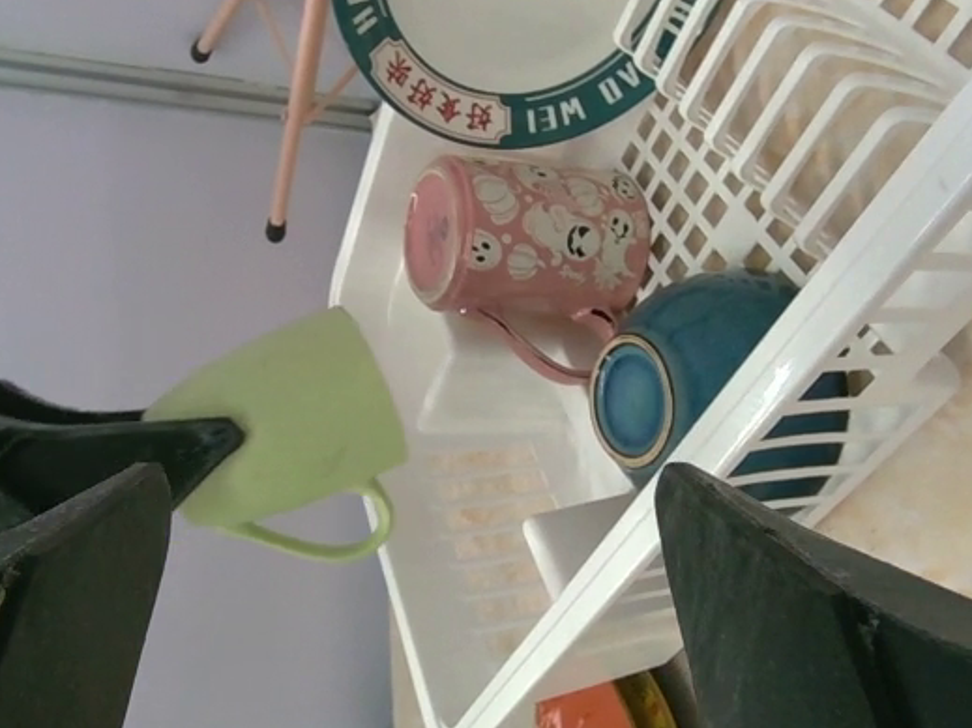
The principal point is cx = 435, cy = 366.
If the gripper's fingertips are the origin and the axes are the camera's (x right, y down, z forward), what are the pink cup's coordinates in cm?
(5.1, -8.6, 27.1)
